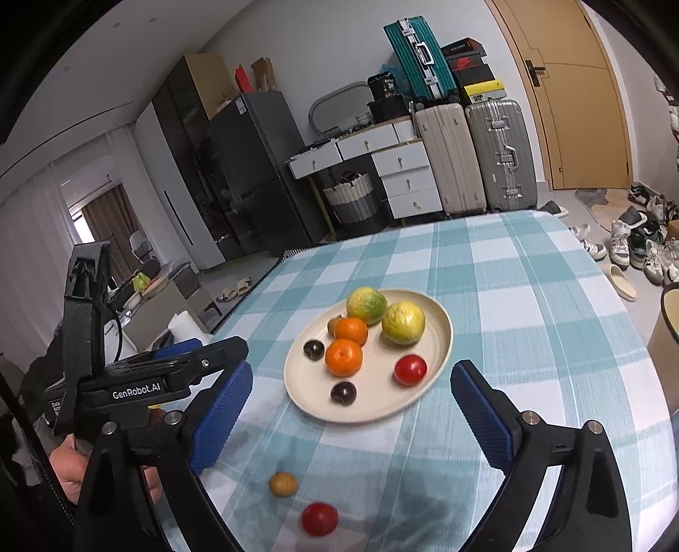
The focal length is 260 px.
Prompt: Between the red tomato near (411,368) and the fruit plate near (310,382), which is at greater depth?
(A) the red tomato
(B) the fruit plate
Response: (B) the fruit plate

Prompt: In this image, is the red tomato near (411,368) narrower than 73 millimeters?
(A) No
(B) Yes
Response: (B) Yes

